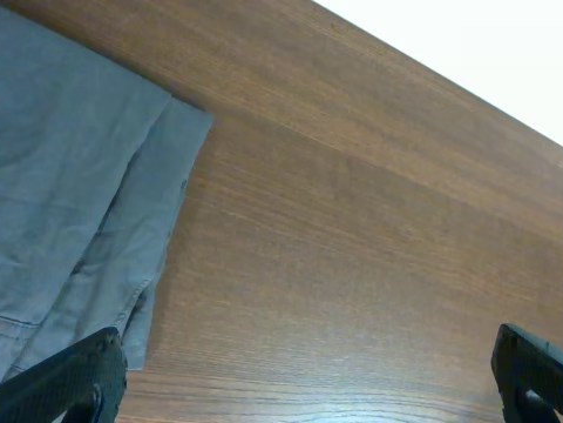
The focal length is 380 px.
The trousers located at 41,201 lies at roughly 26 centimeters from the camera.
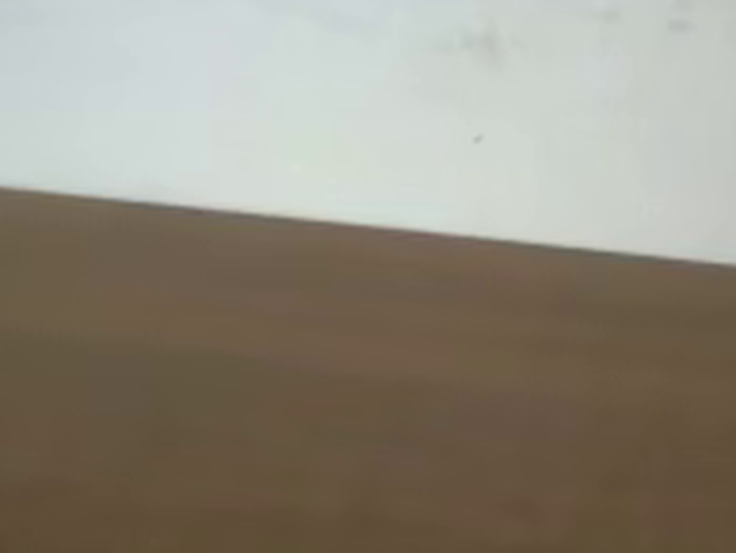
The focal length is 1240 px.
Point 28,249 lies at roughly 61 centimeters from the camera.
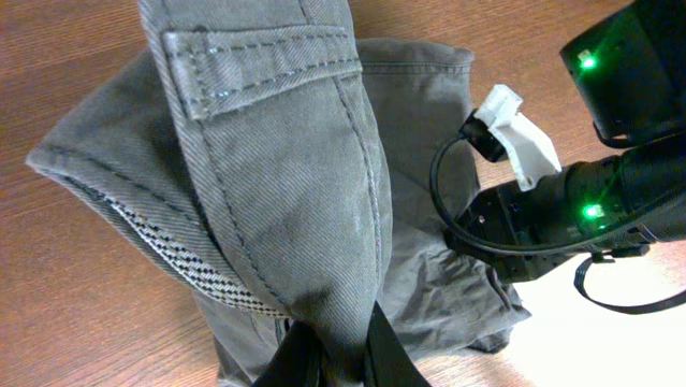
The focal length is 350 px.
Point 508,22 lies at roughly 35 centimeters from the camera.
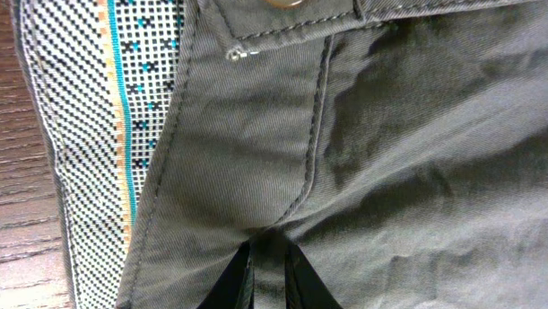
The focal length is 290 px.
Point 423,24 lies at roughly 9 centimeters from the camera.
